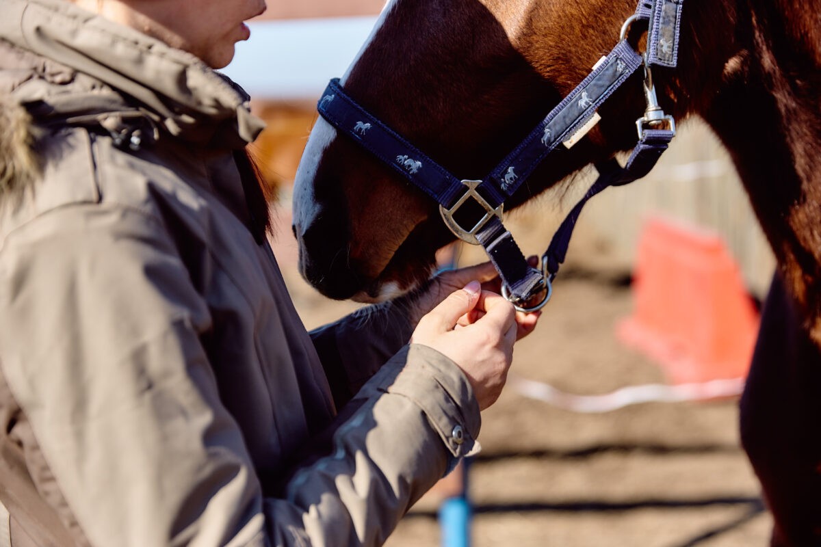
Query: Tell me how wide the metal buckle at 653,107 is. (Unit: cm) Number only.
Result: 3.1
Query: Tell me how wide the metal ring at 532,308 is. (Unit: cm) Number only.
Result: 4.8
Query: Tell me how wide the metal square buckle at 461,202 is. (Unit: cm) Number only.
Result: 5.5
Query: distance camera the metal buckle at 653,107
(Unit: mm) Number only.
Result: 1309
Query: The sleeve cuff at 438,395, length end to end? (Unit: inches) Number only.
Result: 4.3
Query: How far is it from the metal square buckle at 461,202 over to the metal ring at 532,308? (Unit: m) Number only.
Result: 0.138
